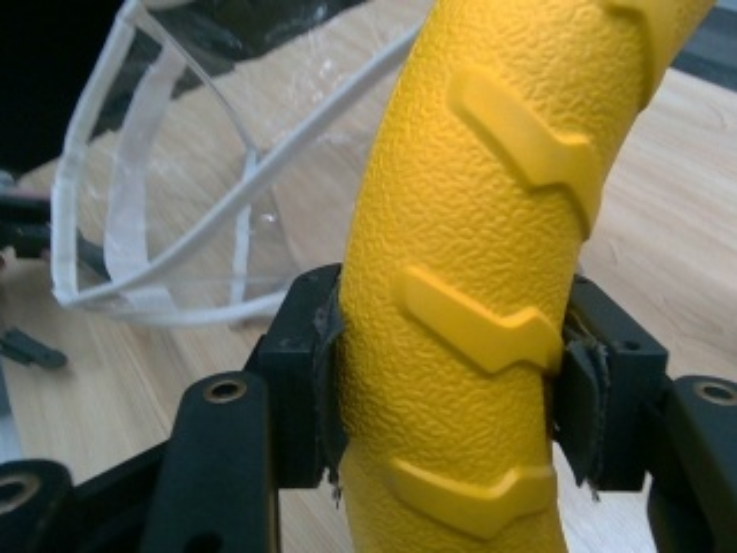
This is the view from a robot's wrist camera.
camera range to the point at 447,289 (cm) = 7.0
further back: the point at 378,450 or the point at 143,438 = point at 143,438
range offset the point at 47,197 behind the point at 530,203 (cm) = 30.1
